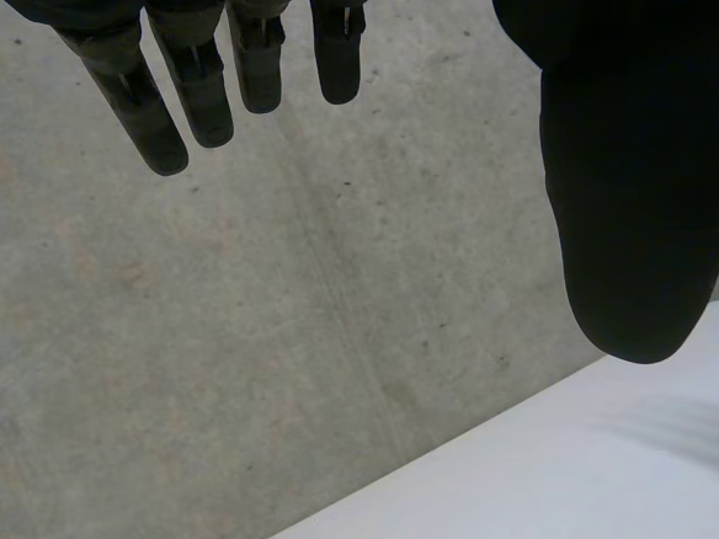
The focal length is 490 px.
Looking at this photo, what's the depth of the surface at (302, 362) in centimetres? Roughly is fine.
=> 70 centimetres
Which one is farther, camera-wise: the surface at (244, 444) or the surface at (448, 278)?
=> the surface at (448, 278)
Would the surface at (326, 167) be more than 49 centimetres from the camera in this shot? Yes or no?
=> yes
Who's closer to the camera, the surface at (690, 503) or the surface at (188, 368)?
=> the surface at (690, 503)
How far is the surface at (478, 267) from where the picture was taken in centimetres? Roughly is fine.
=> 78 centimetres
